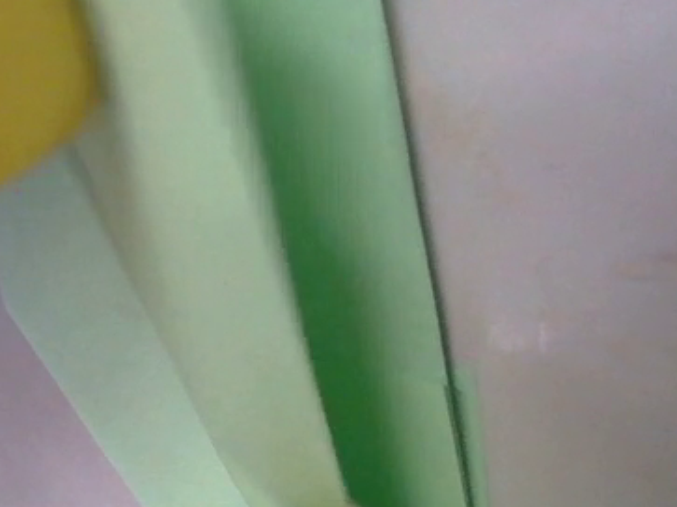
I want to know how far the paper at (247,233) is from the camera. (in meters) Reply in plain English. Its depth is about 0.082m.
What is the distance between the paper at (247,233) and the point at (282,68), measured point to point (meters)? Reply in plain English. Close to 0.019m.
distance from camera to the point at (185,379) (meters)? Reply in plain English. Somewhere near 0.100m.
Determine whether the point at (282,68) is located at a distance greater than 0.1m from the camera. Nope
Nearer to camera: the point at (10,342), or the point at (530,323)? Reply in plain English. The point at (530,323), it seems.
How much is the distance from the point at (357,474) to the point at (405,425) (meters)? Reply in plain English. Estimated: 0.011m.
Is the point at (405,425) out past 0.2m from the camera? Nope
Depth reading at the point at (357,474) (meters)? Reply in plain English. It's roughly 0.081m from the lens.
